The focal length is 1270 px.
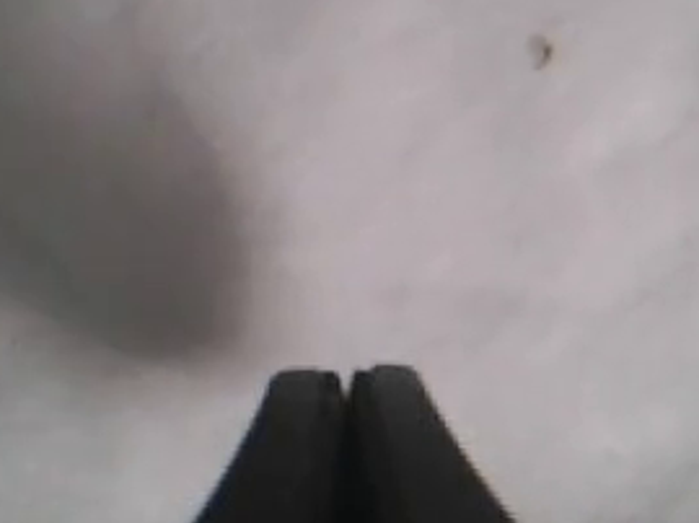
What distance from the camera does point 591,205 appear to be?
0.145m

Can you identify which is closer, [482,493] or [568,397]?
[482,493]

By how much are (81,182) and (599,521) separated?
0.234ft

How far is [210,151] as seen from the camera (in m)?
0.135

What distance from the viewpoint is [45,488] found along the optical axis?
0.140 metres

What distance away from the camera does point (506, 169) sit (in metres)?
0.142

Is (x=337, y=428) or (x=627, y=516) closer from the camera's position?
(x=337, y=428)

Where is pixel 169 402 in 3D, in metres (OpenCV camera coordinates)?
(-0.019, 0.015, 0.140)

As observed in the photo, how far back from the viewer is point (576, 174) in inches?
5.66

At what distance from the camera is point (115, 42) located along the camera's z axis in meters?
0.131

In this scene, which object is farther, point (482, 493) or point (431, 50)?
point (431, 50)

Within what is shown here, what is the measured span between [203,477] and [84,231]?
3.0 centimetres

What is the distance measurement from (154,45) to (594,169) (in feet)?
0.168

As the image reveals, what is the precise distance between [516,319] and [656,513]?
1.16 inches

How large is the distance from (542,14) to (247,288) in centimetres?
4.4

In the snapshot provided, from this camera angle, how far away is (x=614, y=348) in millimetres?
149

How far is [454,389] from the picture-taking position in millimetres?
147

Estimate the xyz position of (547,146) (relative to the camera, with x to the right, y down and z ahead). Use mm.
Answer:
(22, -13, 142)

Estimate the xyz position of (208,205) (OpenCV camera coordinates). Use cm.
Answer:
(-1.5, -0.6, 13.6)

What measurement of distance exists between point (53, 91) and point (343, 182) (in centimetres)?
3.2

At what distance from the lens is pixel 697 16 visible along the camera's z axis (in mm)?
143
